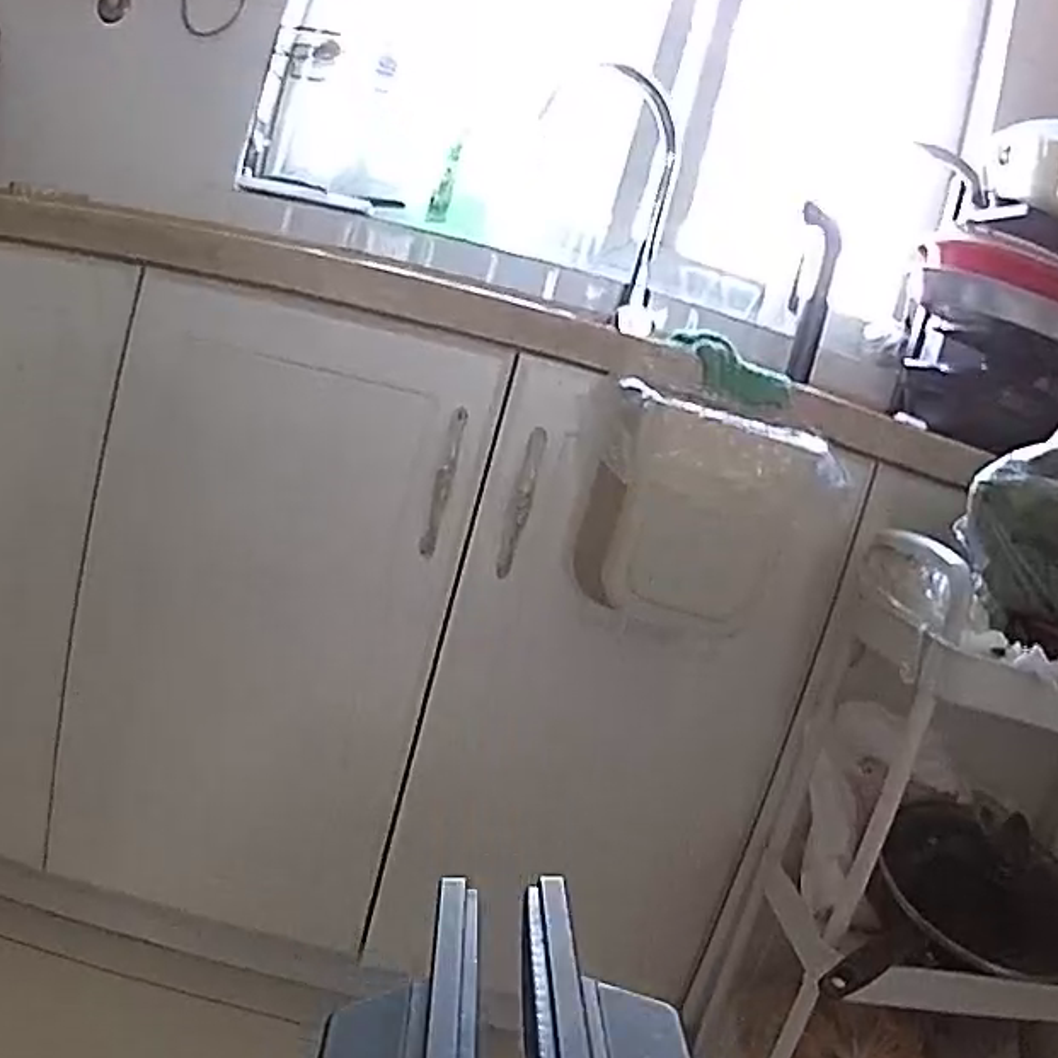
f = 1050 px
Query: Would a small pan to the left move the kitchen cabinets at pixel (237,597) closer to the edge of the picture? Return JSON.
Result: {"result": "no"}
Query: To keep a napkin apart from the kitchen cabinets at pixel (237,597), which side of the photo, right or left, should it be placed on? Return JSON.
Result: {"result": "right"}
